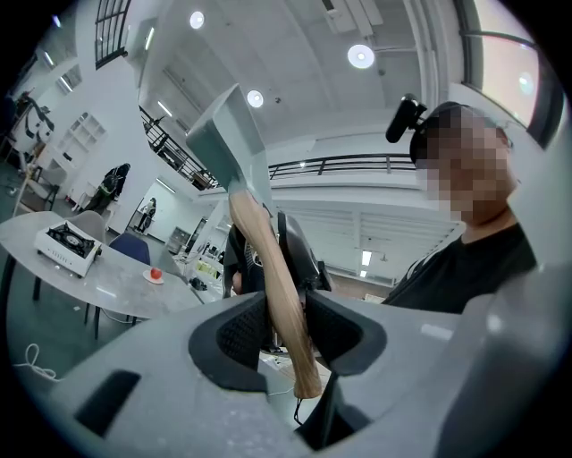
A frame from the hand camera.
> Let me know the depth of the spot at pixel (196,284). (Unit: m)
2.73 meters
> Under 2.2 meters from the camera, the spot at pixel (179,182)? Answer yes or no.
no
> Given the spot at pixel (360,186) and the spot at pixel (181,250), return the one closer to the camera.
the spot at pixel (360,186)
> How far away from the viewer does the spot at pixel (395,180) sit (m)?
1.42 meters
